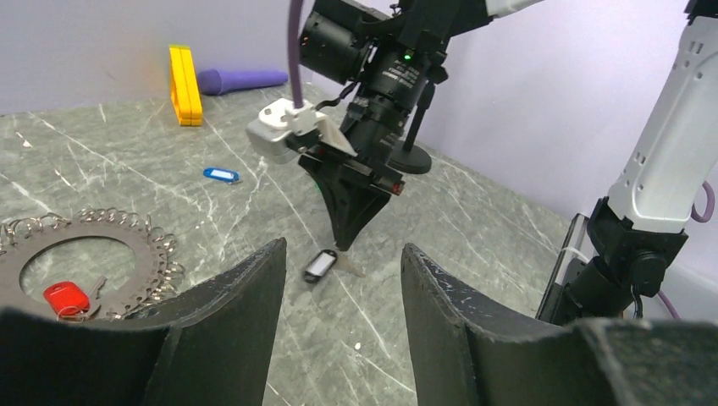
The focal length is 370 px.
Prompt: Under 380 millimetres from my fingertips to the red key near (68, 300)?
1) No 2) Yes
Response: 2

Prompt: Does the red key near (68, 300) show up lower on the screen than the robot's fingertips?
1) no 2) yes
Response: 2

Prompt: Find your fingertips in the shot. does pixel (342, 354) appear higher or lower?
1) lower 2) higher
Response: 1

